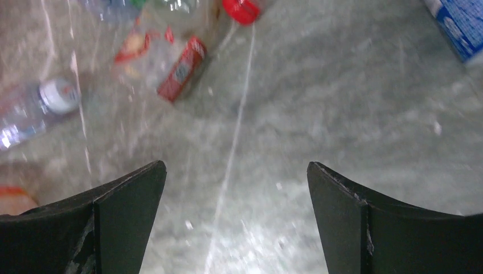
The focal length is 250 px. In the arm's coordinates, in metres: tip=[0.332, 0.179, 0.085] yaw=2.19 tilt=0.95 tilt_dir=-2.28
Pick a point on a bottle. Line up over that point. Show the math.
Bottle: at (37, 104)
Where the gripper would land: (267, 159)
Offset right in the picture ≈ -0.225 m
Offset up in the picture ≈ 0.056 m
Picture right, in the arm's axes = (cos(yaw), sin(yaw)) = (cos(2.19), sin(2.19)) = (-0.580, 0.814)
Picture up, in the arm's axes = (-sin(yaw), cos(yaw)) = (-0.814, -0.580)
Move = offset right × picture right + offset up × picture up = -0.225 × (-0.580, 0.814) + 0.056 × (-0.814, -0.580) = (0.085, -0.216) m
Goal = tip + move = (0.332, 0.179) + (0.085, -0.216) = (0.417, -0.037) m
Distance to move = √(0.085² + (-0.216)²) = 0.232 m
Lined up before moving (within 0.02 m)? 0.232 ≥ 0.02, so no
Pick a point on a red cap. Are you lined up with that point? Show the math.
Red cap: at (242, 14)
Where the gripper would land: (267, 159)
Offset right in the picture ≈ -0.015 m
Offset up in the picture ≈ 0.124 m
Picture right, in the arm's axes = (cos(yaw), sin(yaw)) = (cos(2.19), sin(2.19)) = (-0.580, 0.814)
Picture up, in the arm's axes = (-sin(yaw), cos(yaw)) = (-0.814, -0.580)
Move = offset right × picture right + offset up × picture up = -0.015 × (-0.580, 0.814) + 0.124 × (-0.814, -0.580) = (-0.092, -0.084) m
Goal = tip + move = (0.332, 0.179) + (-0.092, -0.084) = (0.240, 0.095) m
Distance to move = √((-0.092)² + (-0.084)²) = 0.125 m
Lined up (within 0.02 m)? 0.125 ≥ 0.02, so no
